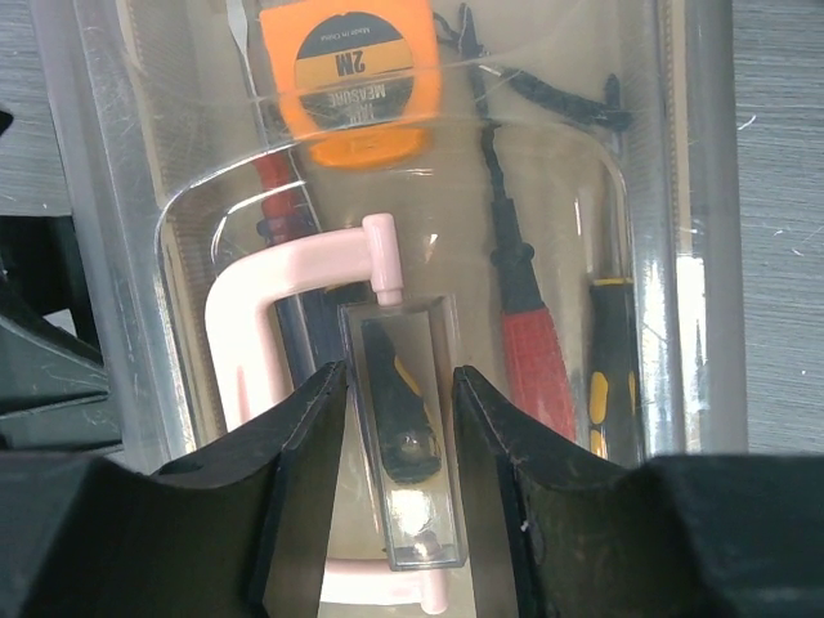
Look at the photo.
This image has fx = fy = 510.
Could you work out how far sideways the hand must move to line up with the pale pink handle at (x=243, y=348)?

Left: 1.8 inches.

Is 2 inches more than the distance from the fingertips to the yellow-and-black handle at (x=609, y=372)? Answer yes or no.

No.

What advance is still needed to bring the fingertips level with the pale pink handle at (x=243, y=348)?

0.2 inches.

